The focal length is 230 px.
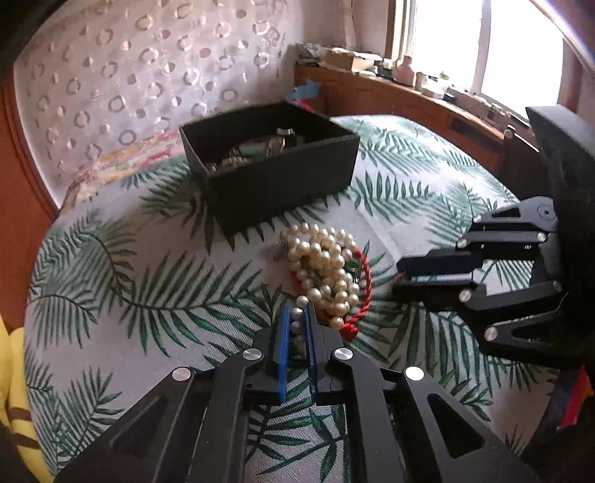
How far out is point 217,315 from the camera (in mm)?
131

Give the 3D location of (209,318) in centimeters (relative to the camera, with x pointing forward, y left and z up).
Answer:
(12.9, 5.3, -4.1)

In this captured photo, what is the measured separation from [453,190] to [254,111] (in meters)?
0.253

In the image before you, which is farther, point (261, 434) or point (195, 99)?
point (195, 99)

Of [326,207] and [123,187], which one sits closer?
[326,207]

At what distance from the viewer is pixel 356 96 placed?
4.366ft

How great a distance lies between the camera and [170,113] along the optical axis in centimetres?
140.4

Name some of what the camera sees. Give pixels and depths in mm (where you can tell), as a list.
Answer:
- bed (148, 260): 153 mm
- black box (282, 178): 156 mm
- red cord (366, 282)
- pearl necklace (323, 260)

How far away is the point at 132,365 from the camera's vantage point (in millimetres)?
104

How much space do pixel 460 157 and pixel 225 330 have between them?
1.380 feet

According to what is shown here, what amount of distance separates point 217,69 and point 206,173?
1975 millimetres

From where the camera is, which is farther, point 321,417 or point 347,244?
point 347,244

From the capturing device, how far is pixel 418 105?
0.993 metres

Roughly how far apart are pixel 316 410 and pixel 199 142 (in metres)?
0.253

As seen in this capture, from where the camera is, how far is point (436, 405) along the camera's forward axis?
48mm

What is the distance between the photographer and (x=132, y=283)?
14.0cm

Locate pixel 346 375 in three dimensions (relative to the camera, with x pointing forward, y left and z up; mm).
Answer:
(67, -17, -41)

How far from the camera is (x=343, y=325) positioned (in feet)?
0.406
